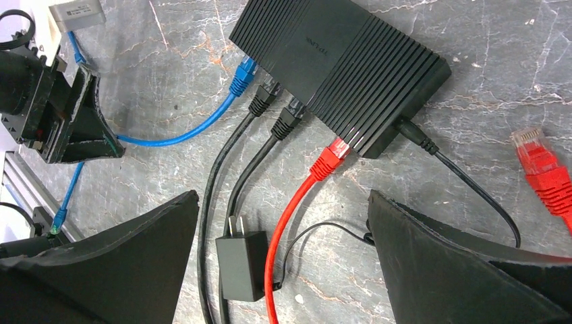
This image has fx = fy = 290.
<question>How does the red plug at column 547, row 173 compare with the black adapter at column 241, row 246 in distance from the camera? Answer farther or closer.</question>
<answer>closer</answer>
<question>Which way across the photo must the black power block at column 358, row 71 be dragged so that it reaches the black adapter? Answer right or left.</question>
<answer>left</answer>
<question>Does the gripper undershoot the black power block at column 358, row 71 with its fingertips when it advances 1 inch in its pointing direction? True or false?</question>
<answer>true</answer>
